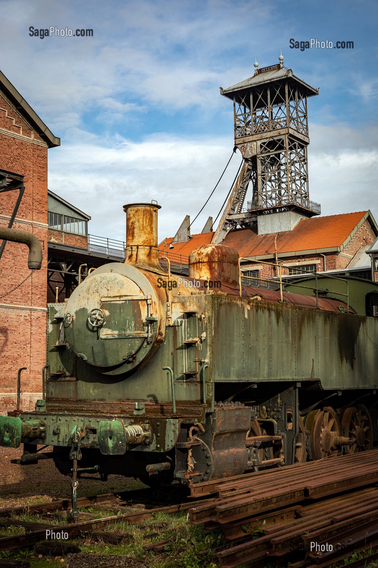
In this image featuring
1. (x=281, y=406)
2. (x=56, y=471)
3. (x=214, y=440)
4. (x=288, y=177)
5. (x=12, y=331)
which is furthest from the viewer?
(x=288, y=177)

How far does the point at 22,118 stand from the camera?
22.2 m

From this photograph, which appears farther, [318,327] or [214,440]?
[318,327]

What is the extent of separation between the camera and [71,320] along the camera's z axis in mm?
8250

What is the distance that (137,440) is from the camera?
23.1 ft

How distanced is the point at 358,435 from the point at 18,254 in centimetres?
1377

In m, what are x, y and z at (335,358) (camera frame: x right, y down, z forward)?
(2.36, 1.20, 10.05)

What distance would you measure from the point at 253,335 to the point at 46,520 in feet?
11.2

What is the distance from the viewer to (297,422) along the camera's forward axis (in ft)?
29.7

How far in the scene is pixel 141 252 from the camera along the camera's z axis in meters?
8.48

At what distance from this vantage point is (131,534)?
21.1 feet

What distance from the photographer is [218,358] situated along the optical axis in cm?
758

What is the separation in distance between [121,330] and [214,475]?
209 cm

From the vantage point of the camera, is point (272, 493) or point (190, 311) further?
point (190, 311)

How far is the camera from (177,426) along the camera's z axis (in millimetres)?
7004

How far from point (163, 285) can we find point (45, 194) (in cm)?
1580

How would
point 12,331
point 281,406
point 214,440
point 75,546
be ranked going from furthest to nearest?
point 12,331
point 281,406
point 214,440
point 75,546

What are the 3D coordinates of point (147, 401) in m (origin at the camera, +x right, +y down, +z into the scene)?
(-0.52, 1.48, 7.85)

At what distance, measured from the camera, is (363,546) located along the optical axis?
5.48 m

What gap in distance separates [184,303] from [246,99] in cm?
4349

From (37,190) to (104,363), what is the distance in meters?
15.6

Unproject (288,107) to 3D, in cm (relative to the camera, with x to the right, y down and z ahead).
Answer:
(738, -1308, 4619)

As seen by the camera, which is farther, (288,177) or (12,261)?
(288,177)
